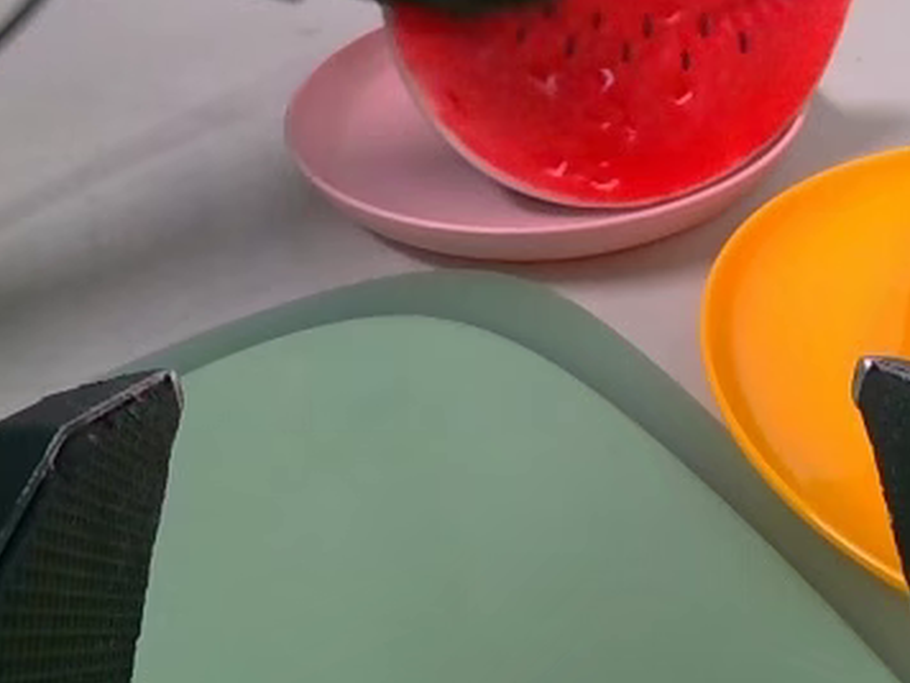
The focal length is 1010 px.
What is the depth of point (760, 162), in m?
0.319
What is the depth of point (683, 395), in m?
0.269
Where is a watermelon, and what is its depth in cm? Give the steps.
Pixel: (635, 90)
Opposite edges: (403, 77), (815, 85)
Size in the image = sqrt((815 - 403)**2 + (85 - 77)**2) = 412 px
True size ~ 13.2 cm
Distance from the camera = focal length * true size / size in the image = 1010 * 13.2 / 412 = 32.4 cm
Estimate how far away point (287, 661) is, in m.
0.227
